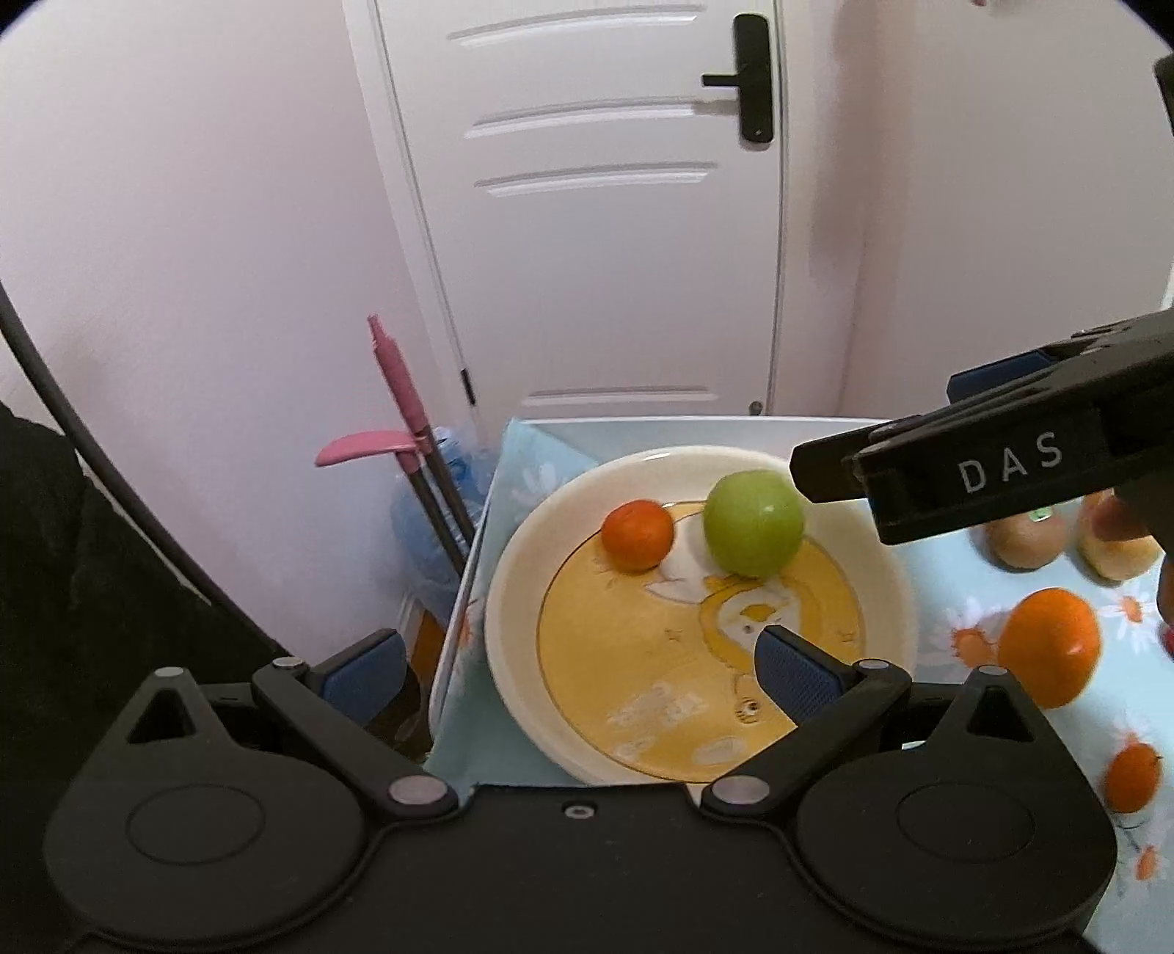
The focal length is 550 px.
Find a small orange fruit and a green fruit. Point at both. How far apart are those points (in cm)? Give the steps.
Small orange fruit: pixel (637, 531), depth ≈ 26.9 cm
Green fruit: pixel (752, 518), depth ≈ 25.0 cm
Gap across the image ≈ 5.3 cm
Depth gap = 26.9 − 25.0 = 1.9 cm
Distance = √(gap across the image² + depth gap²) = √(5.3² + 1.9²) = 5.6 cm
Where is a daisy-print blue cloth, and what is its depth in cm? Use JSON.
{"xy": [968, 594], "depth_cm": 25.1}
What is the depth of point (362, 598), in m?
0.977
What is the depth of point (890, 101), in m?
0.659
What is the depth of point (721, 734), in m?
0.219
